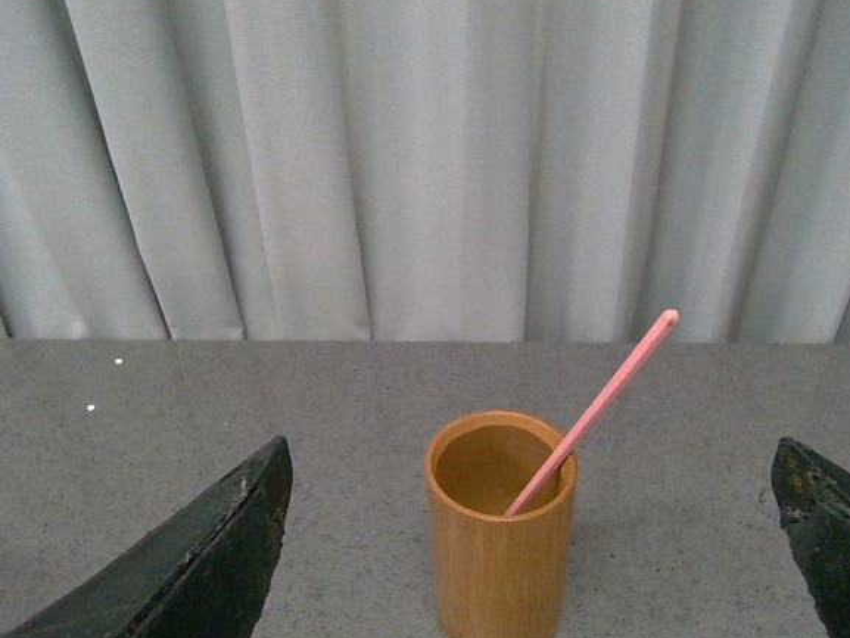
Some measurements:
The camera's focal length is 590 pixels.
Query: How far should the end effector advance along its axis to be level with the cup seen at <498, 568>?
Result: Around 11.6 cm forward.
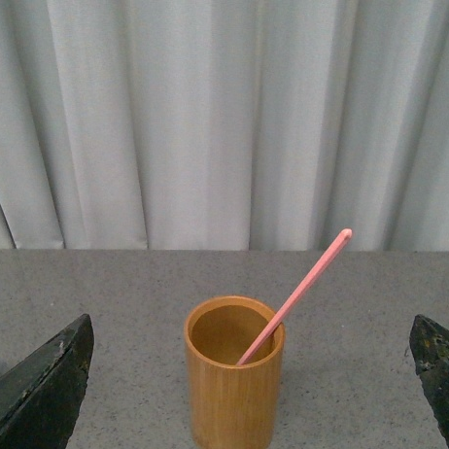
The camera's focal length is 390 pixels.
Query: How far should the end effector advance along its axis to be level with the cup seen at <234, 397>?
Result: Around 11.5 cm forward.
